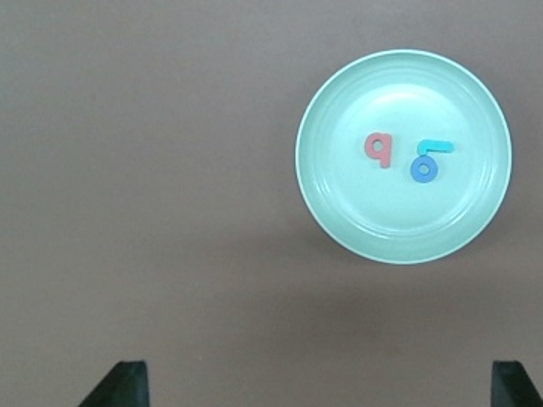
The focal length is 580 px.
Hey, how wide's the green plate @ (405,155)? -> 7.7 inches.
